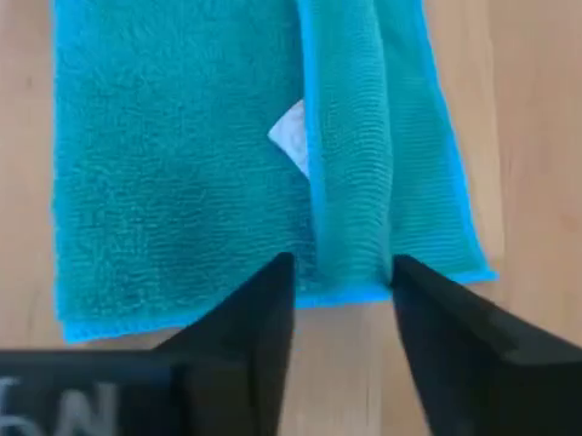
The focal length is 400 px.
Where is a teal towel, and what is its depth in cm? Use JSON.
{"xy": [186, 200], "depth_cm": 12.4}
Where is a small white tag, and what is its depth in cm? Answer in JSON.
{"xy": [287, 132], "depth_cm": 13.2}
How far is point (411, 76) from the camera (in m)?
0.15
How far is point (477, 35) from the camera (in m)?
0.17
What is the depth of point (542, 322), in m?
0.14
